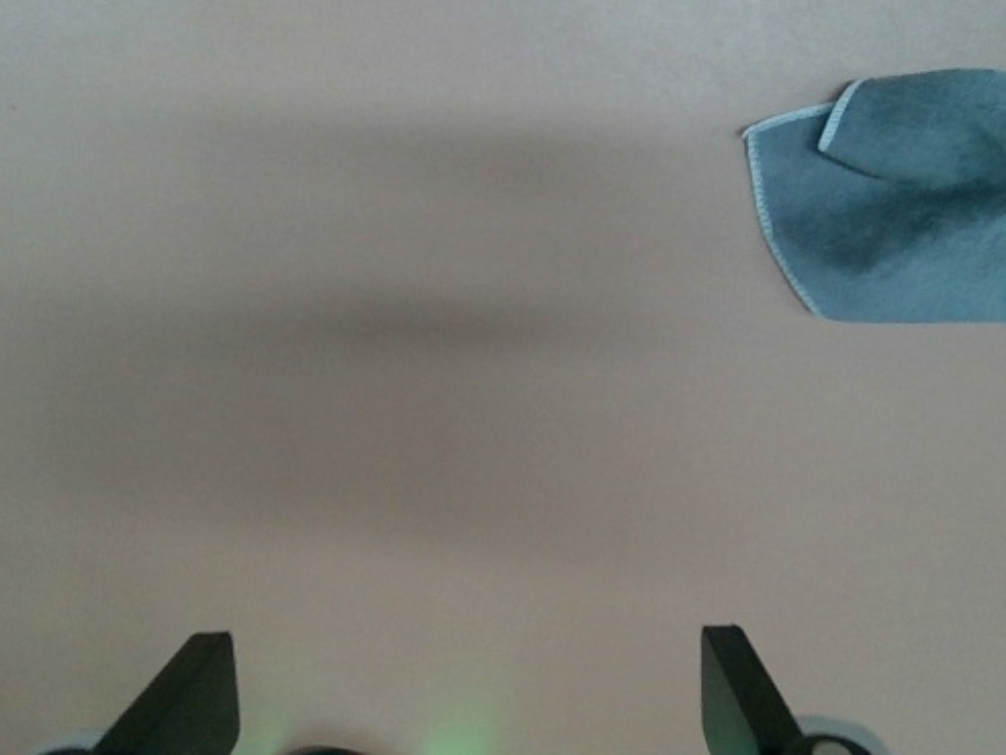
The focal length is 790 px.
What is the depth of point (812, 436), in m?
0.527
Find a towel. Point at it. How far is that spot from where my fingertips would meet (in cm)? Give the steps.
Where the fingertips would meet: at (472, 639), depth ≈ 16.4 cm
Towel: at (931, 195), depth ≈ 44.1 cm
Forward = object depth - fingertip depth = 44.1 - 16.4 = 27.7 cm
Right of the fingertips ≈ 23.9 cm
Down from the fingertips ≈ -14.7 cm
Distance = √(forward² + right² + down²) = √(27.7² + 23.9² + (-14.7)²) = 39.4 cm
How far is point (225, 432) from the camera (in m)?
0.578
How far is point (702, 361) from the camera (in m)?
0.518
